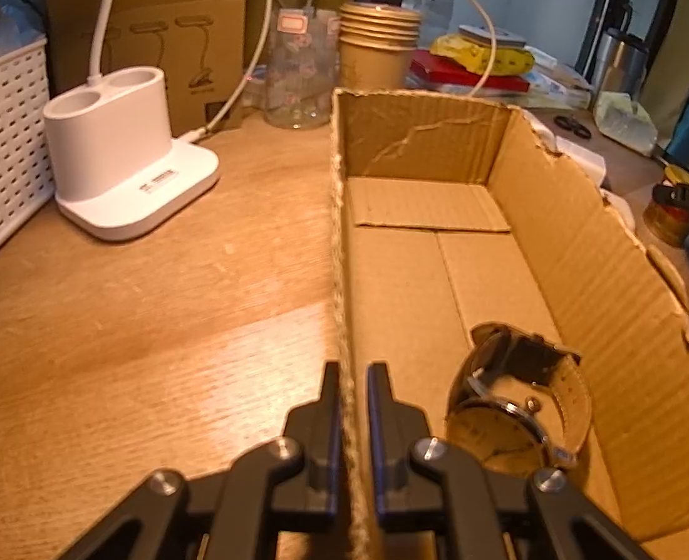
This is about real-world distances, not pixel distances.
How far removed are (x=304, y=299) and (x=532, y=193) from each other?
148 mm

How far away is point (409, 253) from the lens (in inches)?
8.26

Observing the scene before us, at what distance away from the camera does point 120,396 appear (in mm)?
134

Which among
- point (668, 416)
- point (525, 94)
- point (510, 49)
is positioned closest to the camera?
point (668, 416)

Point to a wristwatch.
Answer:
(517, 408)

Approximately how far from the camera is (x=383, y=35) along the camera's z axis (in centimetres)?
26.7

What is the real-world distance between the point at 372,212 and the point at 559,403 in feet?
0.496

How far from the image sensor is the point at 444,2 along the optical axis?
1787mm

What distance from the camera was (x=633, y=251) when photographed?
130 mm

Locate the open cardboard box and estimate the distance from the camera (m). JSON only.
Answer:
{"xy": [594, 264], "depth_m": 0.154}

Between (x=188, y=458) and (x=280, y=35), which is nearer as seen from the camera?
(x=188, y=458)

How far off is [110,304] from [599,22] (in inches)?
51.33

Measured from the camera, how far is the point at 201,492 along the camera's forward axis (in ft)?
0.215

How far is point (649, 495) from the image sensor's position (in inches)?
3.81

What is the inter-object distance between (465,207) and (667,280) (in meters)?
0.148

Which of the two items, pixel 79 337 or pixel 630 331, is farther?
pixel 79 337

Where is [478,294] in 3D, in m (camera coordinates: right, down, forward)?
(0.070, 0.008, 0.192)

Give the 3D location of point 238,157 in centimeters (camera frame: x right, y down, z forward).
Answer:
(-8.1, -9.3, 27.4)

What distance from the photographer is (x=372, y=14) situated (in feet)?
0.835
